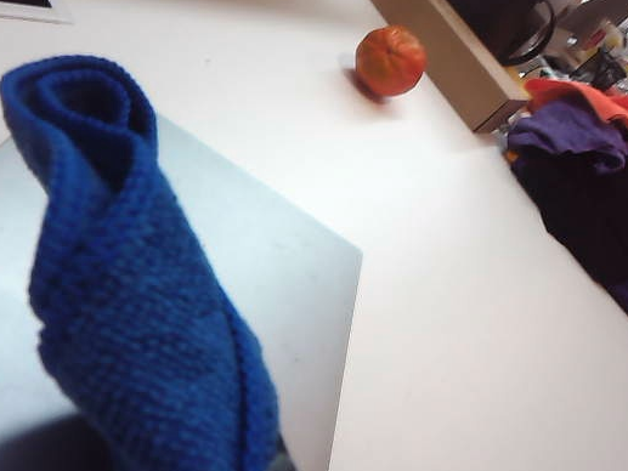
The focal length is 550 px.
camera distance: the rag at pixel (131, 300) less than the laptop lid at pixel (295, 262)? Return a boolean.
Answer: true
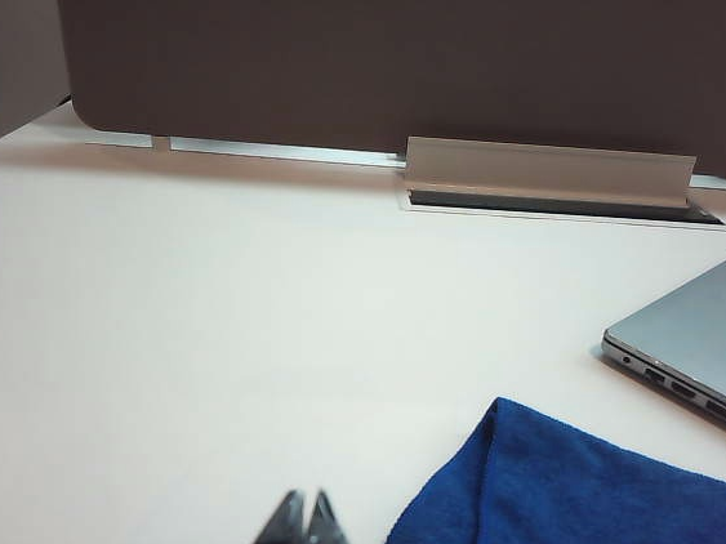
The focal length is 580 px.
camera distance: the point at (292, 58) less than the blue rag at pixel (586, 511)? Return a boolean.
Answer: false
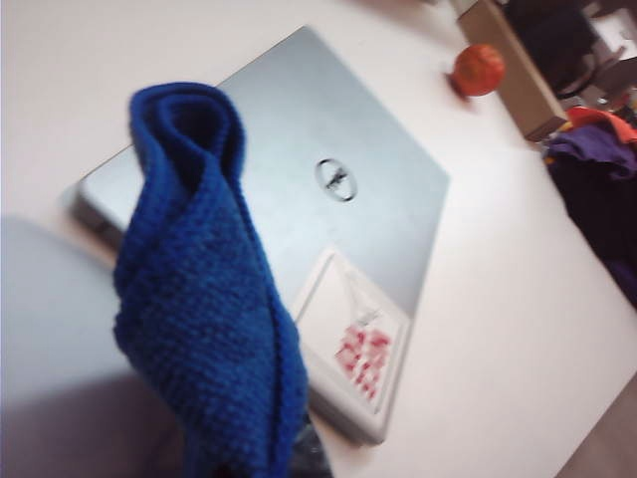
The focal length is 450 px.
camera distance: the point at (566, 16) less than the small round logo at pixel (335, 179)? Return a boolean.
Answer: false
